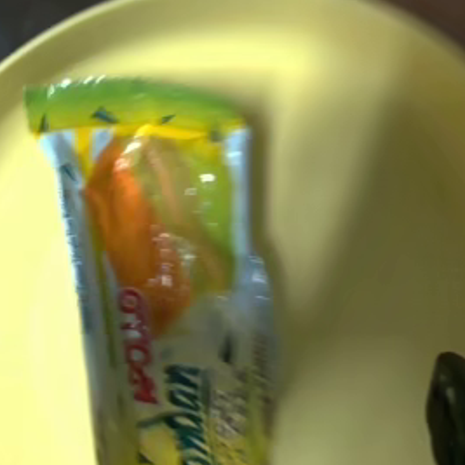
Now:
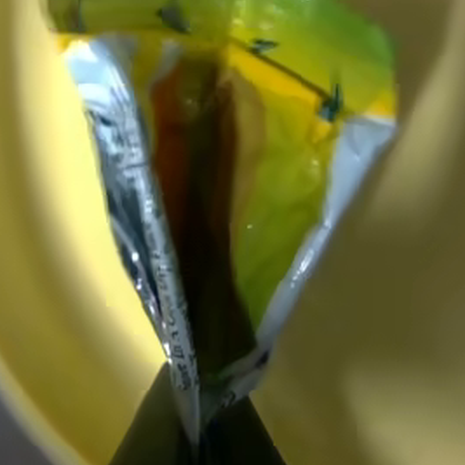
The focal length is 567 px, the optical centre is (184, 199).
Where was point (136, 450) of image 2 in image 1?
on the gripper
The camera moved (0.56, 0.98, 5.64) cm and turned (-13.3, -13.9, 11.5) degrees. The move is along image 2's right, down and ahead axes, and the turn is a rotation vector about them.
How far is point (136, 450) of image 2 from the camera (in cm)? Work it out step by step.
Same point in image 1: it moves with the camera, so can't triangulate
Depth ≈ 6.4 cm
